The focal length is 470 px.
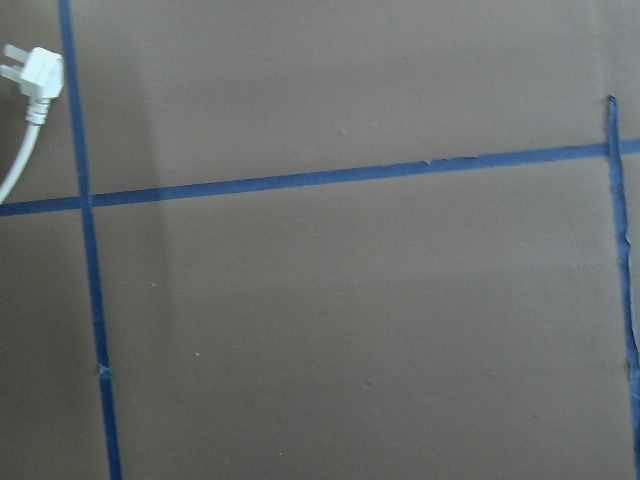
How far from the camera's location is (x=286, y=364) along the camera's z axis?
0.359 m

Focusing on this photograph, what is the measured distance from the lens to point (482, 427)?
13.72 inches

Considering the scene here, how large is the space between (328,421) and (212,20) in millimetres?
322

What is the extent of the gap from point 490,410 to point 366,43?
11.46 inches

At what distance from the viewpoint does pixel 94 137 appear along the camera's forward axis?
367mm

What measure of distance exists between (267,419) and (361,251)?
0.149 metres

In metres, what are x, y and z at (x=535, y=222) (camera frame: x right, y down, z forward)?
(0.159, -0.015, 0.344)

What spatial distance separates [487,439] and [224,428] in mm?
201

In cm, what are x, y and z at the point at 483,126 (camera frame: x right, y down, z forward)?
(12.1, -8.6, 34.6)

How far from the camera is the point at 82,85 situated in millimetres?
368

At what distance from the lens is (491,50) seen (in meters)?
0.345

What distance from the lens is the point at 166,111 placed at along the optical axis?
36.3 centimetres

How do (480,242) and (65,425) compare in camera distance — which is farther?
(65,425)

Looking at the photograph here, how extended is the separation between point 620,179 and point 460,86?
13.5 cm

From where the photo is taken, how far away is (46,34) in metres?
0.370

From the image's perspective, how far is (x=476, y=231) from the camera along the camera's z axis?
0.347 metres

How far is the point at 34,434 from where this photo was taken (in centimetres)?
37.4

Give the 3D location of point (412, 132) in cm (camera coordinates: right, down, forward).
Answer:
(6.9, -8.3, 35.0)

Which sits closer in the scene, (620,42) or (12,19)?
(620,42)

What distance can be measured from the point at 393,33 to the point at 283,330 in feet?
0.788
